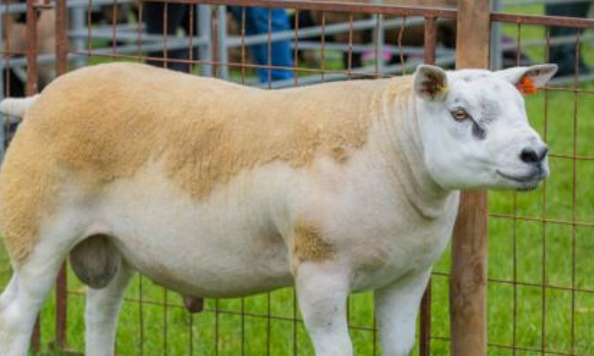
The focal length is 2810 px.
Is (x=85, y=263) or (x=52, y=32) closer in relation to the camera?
(x=85, y=263)

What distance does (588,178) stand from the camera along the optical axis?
17030 mm

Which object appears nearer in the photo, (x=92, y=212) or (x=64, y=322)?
(x=92, y=212)

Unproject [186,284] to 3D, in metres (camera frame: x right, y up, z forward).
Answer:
(-0.37, -0.36, 9.43)

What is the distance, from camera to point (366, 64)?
25.4 metres

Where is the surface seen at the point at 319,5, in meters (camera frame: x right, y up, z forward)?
(0.08, 0.60, 9.78)

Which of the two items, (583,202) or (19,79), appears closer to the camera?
(583,202)

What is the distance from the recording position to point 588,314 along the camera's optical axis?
1251 centimetres

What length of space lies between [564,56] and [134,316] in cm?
1269

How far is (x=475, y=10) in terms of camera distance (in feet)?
31.2

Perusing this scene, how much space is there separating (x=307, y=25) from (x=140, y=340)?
46.1 ft

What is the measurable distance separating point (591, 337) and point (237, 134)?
3236mm

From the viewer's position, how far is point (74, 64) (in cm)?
2224

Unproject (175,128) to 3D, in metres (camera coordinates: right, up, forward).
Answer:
(-0.40, 0.16, 9.33)

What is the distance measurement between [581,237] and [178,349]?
145 inches

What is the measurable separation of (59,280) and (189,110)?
2.06 m

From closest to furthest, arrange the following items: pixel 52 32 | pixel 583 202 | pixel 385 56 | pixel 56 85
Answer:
1. pixel 56 85
2. pixel 583 202
3. pixel 52 32
4. pixel 385 56

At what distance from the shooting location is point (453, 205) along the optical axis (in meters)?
8.86

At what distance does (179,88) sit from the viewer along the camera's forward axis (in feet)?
31.3

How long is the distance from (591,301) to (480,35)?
3589 mm

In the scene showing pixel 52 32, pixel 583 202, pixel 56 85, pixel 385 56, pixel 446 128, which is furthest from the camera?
pixel 385 56

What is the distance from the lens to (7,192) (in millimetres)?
9703

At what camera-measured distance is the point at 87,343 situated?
33.9 feet
